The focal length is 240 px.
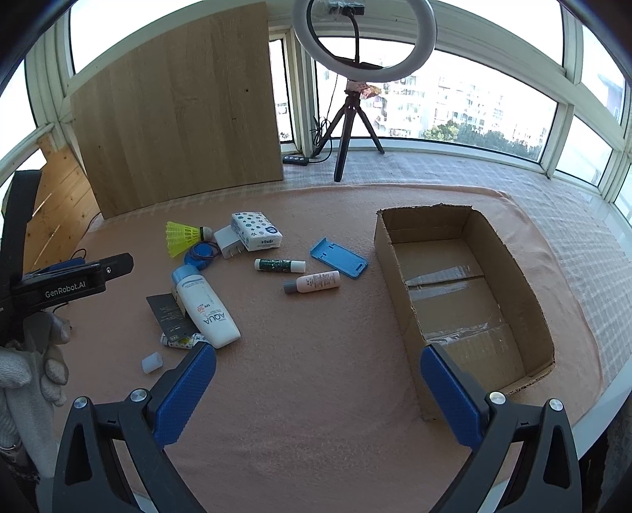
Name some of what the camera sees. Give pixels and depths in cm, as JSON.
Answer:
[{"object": "pink blanket-covered bench", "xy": [316, 394], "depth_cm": 23.4}, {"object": "cardboard box", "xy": [466, 292], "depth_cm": 29.0}]

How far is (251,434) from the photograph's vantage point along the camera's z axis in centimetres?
20.7

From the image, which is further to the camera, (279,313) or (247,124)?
(247,124)

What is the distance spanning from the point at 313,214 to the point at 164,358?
1.063ft

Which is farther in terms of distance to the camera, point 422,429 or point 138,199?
point 138,199

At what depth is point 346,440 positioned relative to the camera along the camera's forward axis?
20.1 centimetres

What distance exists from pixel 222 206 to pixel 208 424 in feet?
1.286

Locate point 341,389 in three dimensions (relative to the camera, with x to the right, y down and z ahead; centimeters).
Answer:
(2.5, 12.2, 23.6)

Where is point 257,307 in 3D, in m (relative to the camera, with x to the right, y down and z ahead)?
(-0.077, 0.043, 0.304)

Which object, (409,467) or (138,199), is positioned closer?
(409,467)

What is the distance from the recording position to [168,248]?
337mm

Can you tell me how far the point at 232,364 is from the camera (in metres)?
0.257

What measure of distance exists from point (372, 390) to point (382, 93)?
2.139 feet

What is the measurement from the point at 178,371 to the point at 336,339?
21.1 cm

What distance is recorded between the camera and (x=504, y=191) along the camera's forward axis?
17.63 inches

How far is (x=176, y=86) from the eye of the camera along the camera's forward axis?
1.059 ft

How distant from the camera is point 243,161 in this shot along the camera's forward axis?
0.458 meters

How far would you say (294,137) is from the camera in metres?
0.549
